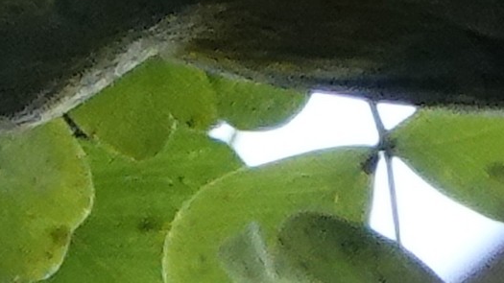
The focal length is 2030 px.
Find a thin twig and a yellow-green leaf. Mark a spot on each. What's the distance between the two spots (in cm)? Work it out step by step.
Thin twig: pixel (389, 168), depth ≈ 20.2 cm
Yellow-green leaf: pixel (489, 160), depth ≈ 19.8 cm
Difference across the image ≈ 1.0 cm
Depth difference = 20.2 − 19.8 = 0.4 cm
Total distance = √(difference across the image² + depth difference²) = √(1.0² + 0.4²) = 1.1 cm
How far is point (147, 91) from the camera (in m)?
0.200
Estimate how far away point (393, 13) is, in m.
0.185
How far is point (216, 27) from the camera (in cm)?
18.9
